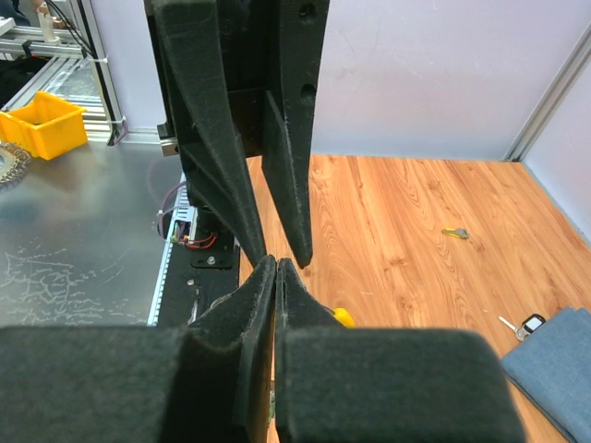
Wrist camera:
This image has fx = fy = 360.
between point (580, 309) and point (124, 161) which is further from camera
Tell me briefly. Point (124, 161) is deeper.
What's the depth of point (503, 51) in this frame? Tell me briefly. 77.6 centimetres from the camera.
Give me the depth of point (520, 59). Tell me briefly. Roughly 79.1 centimetres.
